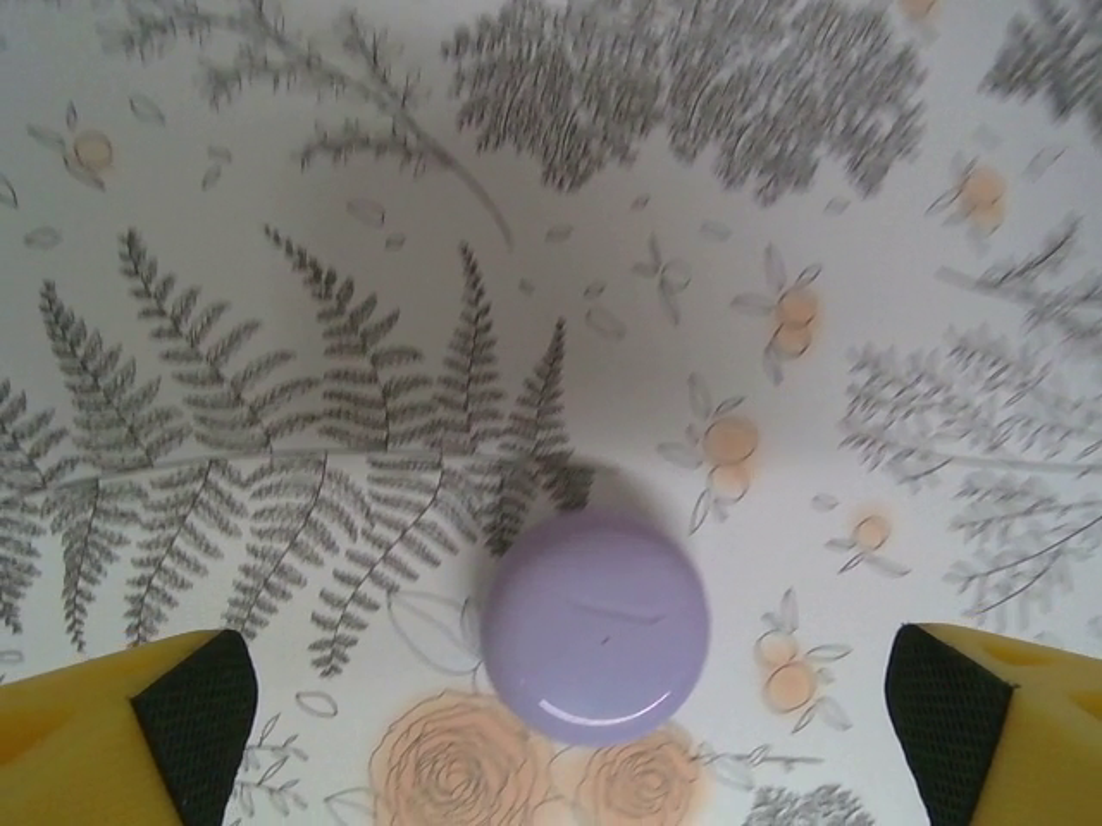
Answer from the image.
By my estimate, the charging case at pixel 594,625 is 134 mm from the camera.
Width-wise, the charging case at pixel 594,625 comes in at 47 mm.
